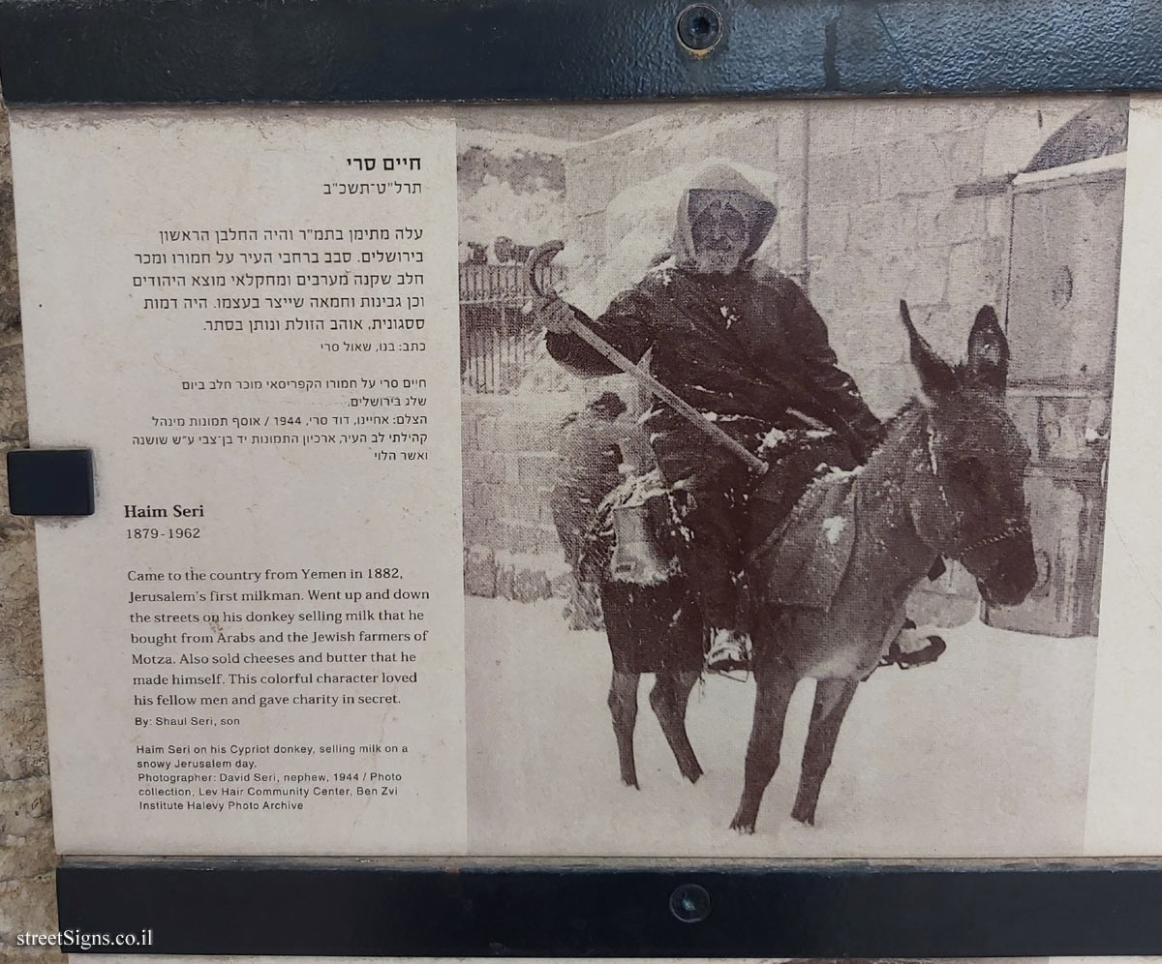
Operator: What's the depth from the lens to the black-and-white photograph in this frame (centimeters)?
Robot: 24.7cm
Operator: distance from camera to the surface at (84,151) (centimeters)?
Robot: 24.2cm
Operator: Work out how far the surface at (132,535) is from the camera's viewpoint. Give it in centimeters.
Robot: 25.0cm
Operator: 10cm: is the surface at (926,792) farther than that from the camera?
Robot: yes
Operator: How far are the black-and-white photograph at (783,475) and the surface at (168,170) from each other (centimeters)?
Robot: 17.1cm
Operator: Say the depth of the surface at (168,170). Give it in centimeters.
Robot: 24.2cm
